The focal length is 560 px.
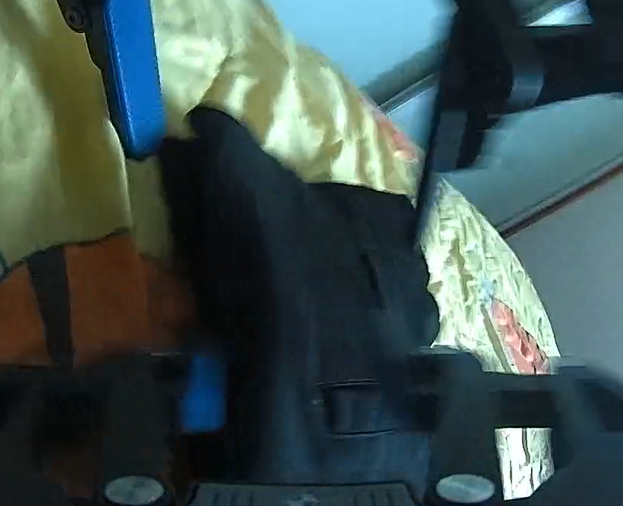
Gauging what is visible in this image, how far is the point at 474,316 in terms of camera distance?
461 mm

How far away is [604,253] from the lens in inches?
57.70

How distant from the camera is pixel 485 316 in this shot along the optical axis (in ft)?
1.612

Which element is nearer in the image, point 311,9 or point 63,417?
point 63,417

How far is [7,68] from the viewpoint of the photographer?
148mm

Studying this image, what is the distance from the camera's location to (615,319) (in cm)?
139.9

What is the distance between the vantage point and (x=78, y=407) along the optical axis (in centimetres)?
7.9

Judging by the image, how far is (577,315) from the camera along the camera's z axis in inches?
57.76

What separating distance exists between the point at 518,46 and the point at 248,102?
174 millimetres

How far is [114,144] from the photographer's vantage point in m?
0.172

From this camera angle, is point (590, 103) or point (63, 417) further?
point (590, 103)

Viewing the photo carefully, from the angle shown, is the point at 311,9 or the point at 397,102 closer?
the point at 311,9

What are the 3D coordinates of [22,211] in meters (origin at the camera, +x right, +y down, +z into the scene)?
(-0.078, -0.010, 0.138)

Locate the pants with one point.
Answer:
(301, 262)

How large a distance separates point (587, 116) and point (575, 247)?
1.427ft

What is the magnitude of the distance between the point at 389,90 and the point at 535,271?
0.824m

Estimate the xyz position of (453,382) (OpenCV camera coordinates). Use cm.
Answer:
(2.3, 2.1, 8.8)

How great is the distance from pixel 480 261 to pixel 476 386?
19.59 inches
